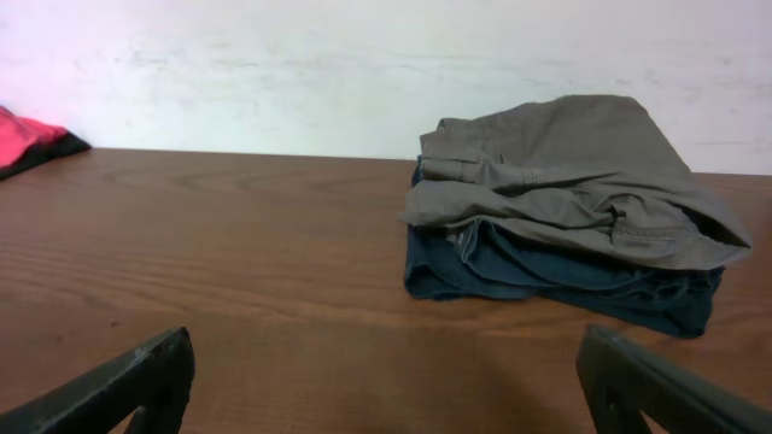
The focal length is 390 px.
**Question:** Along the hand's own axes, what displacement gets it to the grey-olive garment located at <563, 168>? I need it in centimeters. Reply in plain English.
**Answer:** In the gripper frame, the offset from the fingertips to the grey-olive garment located at <563, 168> is 15.0 cm right, 2.8 cm down and 24.2 cm forward.

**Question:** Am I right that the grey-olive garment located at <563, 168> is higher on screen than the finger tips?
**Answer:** Yes.

